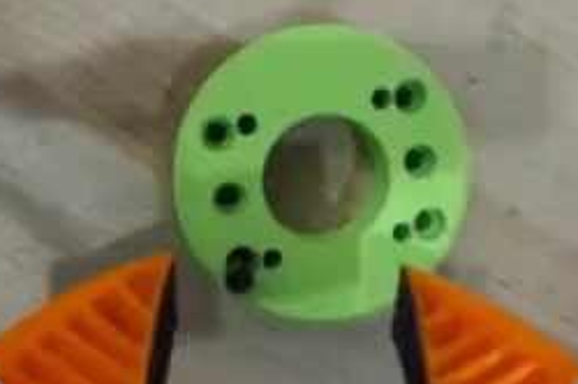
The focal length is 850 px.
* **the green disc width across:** 86 millimeters
